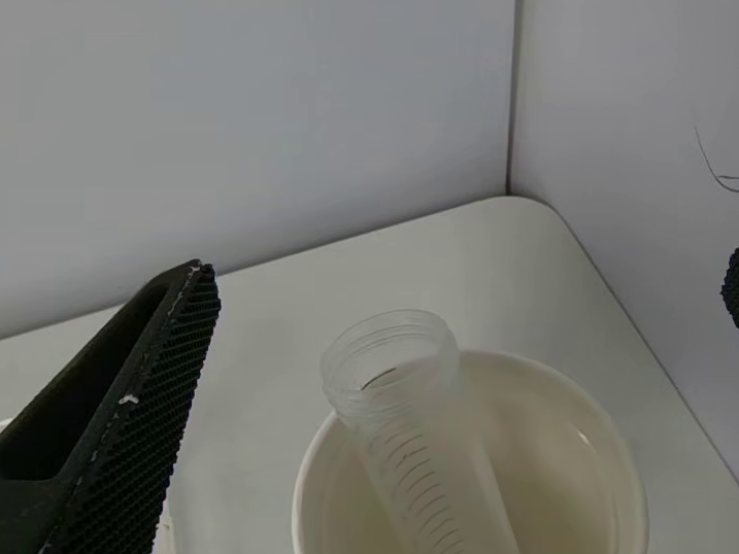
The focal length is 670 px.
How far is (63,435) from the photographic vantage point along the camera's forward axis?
0.298ft

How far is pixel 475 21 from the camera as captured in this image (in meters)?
0.28

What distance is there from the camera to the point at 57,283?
1.028 feet

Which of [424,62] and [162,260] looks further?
[162,260]

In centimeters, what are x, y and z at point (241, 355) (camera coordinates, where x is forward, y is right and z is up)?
(28.8, -5.4, -3.4)

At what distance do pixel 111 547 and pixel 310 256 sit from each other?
0.24m

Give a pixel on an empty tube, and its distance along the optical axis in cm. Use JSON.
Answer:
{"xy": [424, 449], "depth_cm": 16.6}

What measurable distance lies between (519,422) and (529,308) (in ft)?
0.43

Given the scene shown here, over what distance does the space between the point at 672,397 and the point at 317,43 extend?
0.19m

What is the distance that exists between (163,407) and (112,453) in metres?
0.02

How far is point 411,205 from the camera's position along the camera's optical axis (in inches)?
13.54

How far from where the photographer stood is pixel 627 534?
13.4 cm

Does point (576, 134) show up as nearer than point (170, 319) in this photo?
No

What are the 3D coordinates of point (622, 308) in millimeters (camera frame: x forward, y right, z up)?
(276, 107, -13)

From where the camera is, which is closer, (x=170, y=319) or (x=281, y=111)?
(x=170, y=319)

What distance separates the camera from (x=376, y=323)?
0.934ft

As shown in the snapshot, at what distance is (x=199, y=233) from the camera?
1.042ft

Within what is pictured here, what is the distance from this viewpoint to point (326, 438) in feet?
0.53
